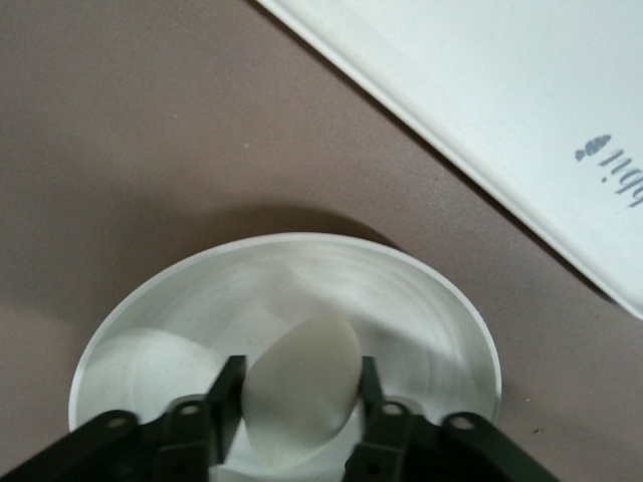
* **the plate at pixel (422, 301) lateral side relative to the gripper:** right
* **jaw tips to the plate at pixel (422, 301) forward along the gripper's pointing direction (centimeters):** 1.1
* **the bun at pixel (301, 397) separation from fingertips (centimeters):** 3.0
